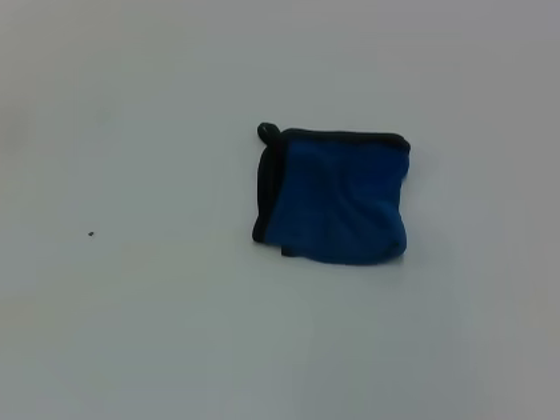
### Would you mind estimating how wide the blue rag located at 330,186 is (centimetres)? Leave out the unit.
10.2

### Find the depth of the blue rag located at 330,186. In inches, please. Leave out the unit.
23.1

